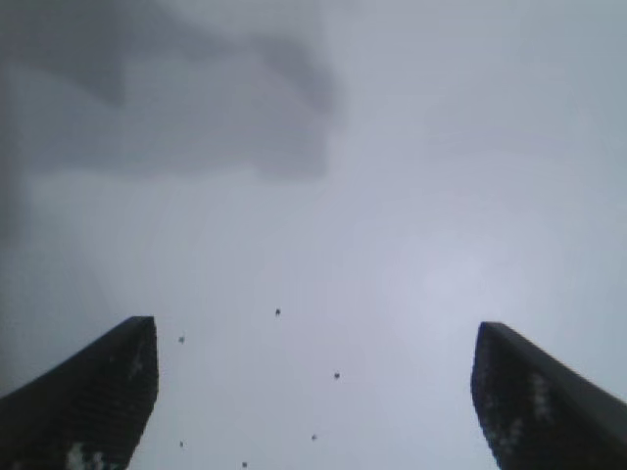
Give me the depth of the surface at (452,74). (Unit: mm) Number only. 221
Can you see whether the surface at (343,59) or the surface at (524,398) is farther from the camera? surface at (343,59)
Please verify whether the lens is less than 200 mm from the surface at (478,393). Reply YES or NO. YES.
